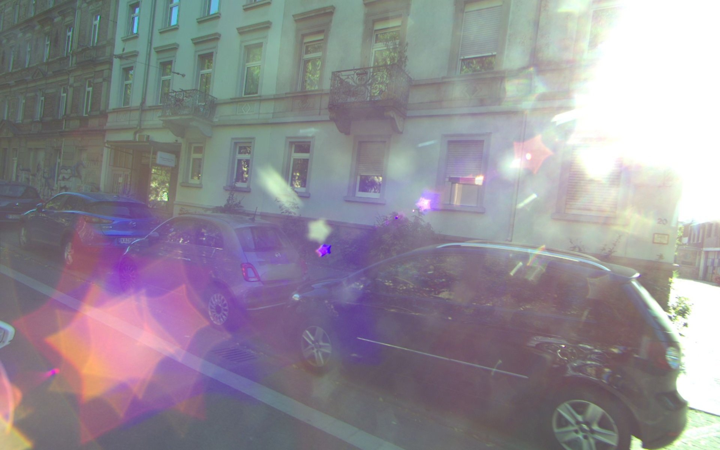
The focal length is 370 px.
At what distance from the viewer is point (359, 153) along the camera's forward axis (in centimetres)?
1176

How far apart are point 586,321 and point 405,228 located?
678cm

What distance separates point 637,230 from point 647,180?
3.37 feet

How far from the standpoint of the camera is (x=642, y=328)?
2818mm

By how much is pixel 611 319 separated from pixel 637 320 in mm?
202

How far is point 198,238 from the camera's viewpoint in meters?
5.54

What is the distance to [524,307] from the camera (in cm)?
320

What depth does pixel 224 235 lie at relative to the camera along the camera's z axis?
209 inches

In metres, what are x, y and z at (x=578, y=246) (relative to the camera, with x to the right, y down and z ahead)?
(4.85, 0.25, 8.27)

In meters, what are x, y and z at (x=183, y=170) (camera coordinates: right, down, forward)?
(-7.80, -2.74, 16.20)

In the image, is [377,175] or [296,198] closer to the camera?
[377,175]

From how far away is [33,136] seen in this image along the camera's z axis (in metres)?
24.1

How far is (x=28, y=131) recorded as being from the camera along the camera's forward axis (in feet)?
82.2

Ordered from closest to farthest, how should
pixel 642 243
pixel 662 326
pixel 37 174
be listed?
pixel 662 326 < pixel 642 243 < pixel 37 174

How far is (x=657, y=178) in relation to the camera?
7715 mm

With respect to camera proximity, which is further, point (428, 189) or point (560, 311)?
point (428, 189)

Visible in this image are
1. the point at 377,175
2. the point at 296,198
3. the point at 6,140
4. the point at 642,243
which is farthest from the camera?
the point at 6,140

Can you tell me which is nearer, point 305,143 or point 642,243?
point 642,243

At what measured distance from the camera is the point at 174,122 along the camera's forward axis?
610 inches

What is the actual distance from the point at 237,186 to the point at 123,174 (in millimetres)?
8659

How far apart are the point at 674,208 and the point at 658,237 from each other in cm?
64

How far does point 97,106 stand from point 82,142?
2.22 m

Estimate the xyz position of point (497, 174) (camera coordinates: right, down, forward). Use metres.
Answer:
(3.49, -1.49, 9.48)
